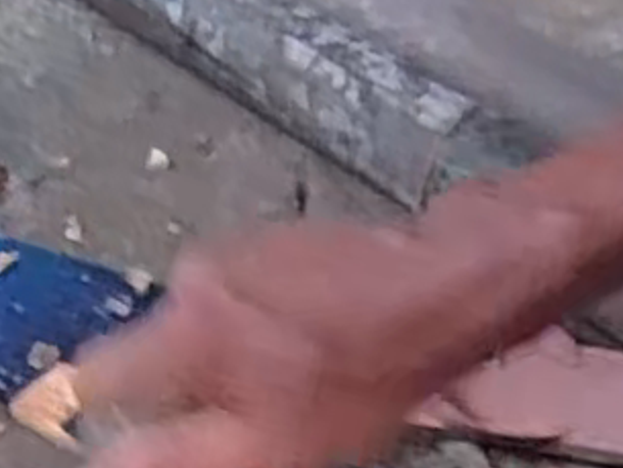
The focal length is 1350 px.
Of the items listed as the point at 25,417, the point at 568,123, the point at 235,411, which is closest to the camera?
the point at 235,411

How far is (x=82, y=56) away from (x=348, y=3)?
0.18 metres

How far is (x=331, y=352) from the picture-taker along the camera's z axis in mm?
394

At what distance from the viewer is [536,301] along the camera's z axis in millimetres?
391

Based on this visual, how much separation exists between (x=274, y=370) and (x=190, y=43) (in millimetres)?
459

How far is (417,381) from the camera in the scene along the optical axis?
0.39 meters

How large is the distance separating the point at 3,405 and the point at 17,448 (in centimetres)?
3.1

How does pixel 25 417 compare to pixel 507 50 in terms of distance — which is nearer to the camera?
pixel 25 417

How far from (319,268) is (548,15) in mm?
513

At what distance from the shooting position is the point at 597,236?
0.39 m

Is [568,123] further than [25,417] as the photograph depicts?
Yes

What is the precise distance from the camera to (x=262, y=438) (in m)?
0.40

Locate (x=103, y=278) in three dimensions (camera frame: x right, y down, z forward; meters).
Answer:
(-0.113, 0.024, 0.730)

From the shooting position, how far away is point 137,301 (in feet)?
2.38

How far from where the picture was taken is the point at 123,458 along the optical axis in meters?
0.40

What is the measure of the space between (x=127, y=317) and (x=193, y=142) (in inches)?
6.09

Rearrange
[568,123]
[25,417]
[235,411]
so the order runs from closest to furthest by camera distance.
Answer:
[235,411] < [25,417] < [568,123]

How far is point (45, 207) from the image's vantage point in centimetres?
79.3

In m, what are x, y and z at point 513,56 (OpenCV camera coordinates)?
(0.120, -0.106, 0.805)

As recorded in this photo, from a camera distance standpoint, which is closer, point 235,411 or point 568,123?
point 235,411

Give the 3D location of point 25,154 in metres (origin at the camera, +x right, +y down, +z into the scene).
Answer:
(-0.175, -0.049, 0.822)

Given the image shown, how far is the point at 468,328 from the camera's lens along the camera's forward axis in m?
0.39

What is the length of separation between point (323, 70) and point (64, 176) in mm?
170
